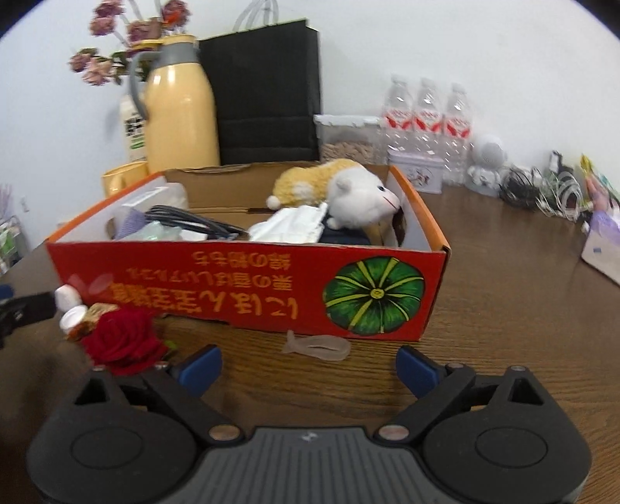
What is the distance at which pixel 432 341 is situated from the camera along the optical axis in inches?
7.22

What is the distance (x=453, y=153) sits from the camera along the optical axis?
1.623ft

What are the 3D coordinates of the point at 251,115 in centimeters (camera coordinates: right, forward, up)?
(-11.5, 48.8, 32.0)

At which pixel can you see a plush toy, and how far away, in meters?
(340, 190), 0.231 meters

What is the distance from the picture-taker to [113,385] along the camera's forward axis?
6.6 cm

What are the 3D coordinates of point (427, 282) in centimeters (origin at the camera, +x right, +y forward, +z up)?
(6.6, 15.3, -0.2)

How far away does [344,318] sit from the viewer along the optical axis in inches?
6.92

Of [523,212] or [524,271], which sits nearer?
[524,271]

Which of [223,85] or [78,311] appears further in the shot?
[223,85]

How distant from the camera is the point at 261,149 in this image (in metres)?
0.52

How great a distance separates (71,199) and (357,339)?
49.24 inches

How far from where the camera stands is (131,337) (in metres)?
0.15

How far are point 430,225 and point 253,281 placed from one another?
0.382 feet

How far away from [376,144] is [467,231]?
238 mm

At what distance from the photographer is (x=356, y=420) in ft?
0.45

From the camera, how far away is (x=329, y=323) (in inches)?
7.06

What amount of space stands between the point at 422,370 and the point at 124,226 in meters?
0.28

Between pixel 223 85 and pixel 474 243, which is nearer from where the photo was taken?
pixel 474 243
